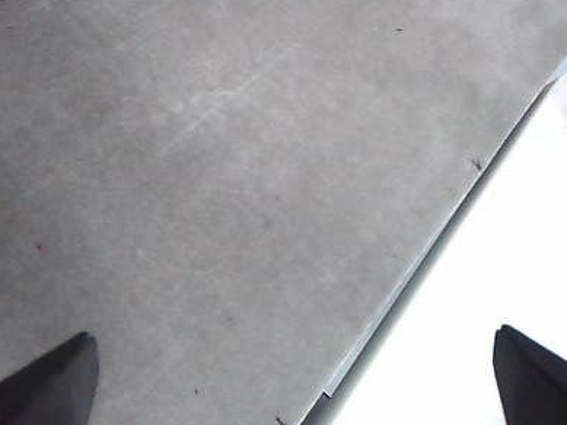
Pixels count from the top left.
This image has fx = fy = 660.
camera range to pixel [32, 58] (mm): 328
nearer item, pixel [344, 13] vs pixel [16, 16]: pixel [16, 16]
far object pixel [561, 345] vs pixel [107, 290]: pixel [561, 345]
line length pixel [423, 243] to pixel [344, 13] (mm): 160
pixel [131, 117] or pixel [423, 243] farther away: pixel [423, 243]
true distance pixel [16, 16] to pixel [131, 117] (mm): 74
